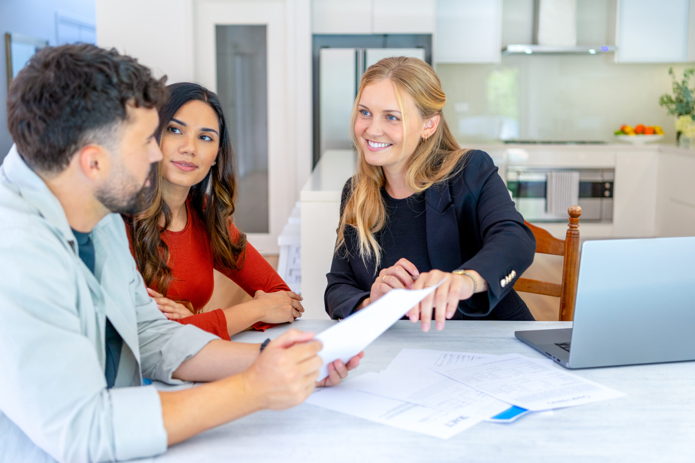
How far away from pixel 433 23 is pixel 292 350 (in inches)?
172

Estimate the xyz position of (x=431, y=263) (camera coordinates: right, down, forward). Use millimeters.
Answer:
(222, 85, 1566)

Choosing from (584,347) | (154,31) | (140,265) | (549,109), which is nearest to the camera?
(584,347)

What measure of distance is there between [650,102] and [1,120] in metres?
6.34

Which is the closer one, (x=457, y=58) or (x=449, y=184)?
(x=449, y=184)

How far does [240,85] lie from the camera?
4695 millimetres

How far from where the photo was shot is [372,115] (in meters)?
1.61

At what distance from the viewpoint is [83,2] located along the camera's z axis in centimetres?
698

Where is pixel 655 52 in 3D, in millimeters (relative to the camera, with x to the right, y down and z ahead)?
(2608, -1518, 5000)

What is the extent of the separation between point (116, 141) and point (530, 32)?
202 inches

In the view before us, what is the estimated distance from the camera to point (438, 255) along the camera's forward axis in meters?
1.56

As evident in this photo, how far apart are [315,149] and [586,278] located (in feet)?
13.8

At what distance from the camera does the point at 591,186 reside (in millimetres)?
4922

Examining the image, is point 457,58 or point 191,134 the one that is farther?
point 457,58

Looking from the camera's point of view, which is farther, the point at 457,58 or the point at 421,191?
the point at 457,58

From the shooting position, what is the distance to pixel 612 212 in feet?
16.4

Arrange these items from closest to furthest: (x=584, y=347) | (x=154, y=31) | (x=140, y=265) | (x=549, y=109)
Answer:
1. (x=584, y=347)
2. (x=140, y=265)
3. (x=154, y=31)
4. (x=549, y=109)

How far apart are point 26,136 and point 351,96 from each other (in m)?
4.06

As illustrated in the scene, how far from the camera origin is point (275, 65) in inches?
184

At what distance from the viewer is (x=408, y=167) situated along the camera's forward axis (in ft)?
5.41

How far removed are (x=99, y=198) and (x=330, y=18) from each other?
424 centimetres

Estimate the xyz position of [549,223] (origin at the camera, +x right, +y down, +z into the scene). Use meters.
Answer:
(1.70, -0.07, 4.98)

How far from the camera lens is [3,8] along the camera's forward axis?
5.59 meters
